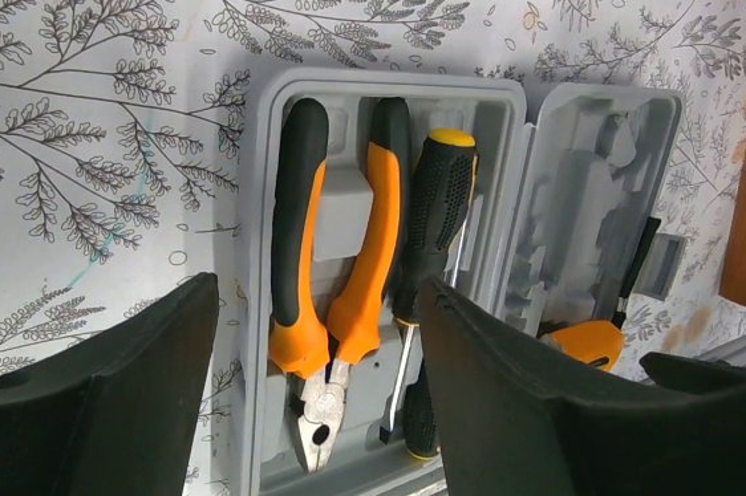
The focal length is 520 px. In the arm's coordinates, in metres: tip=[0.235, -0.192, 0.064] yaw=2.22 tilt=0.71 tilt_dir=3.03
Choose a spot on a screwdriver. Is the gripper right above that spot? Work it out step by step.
Screwdriver: pixel (445, 175)
Going straight down, the gripper lands at: (269, 245)
Error right in the picture ≈ 0.068 m
Error up in the picture ≈ 0.016 m
Picture right, in the arm's axes = (cos(yaw), sin(yaw)) = (cos(2.22), sin(2.22)) = (-0.605, 0.797)
Picture up, in the arm's axes = (-sin(yaw), cos(yaw)) = (-0.797, -0.605)
Move = error right × picture right + error up × picture up = 0.068 × (-0.605, 0.797) + 0.016 × (-0.797, -0.605) = (-0.054, 0.045) m
Target = tip + move = (0.235, -0.192) + (-0.054, 0.045) = (0.181, -0.147) m
Length of the move = √((-0.054)² + 0.045²) = 0.070 m
Lined up (within 0.02 m)? 0.070 ≥ 0.02, so no
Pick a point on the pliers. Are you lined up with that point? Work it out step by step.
Pliers: pixel (300, 350)
Going straight down, the gripper lands at: (269, 245)
Error right in the picture ≈ 0.011 m
Error up in the picture ≈ -0.046 m
Picture right, in the arm's axes = (cos(yaw), sin(yaw)) = (cos(2.22), sin(2.22)) = (-0.605, 0.797)
Picture up, in the arm's axes = (-sin(yaw), cos(yaw)) = (-0.797, -0.605)
Move = error right × picture right + error up × picture up = 0.011 × (-0.605, 0.797) + (-0.046) × (-0.797, -0.605) = (0.030, 0.037) m
Target = tip + move = (0.235, -0.192) + (0.030, 0.037) = (0.265, -0.155) m
Length of the move = √(0.030² + 0.037²) = 0.048 m
Lined up (within 0.02 m)? 0.048 ≥ 0.02, so no
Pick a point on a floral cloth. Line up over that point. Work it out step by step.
Floral cloth: pixel (93, 33)
Going straight down, the gripper lands at: (269, 245)
Error right in the picture ≈ -0.041 m
Error up in the picture ≈ 0.066 m
Picture right, in the arm's axes = (cos(yaw), sin(yaw)) = (cos(2.22), sin(2.22)) = (-0.605, 0.797)
Picture up, in the arm's axes = (-sin(yaw), cos(yaw)) = (-0.797, -0.605)
Move = error right × picture right + error up × picture up = -0.041 × (-0.605, 0.797) + 0.066 × (-0.797, -0.605) = (-0.028, -0.073) m
Target = tip + move = (0.235, -0.192) + (-0.028, -0.073) = (0.207, -0.265) m
Length of the move = √((-0.028)² + (-0.073)²) = 0.078 m
Lined up to begin with (within 0.02 m)? 0.078 ≥ 0.02, so no
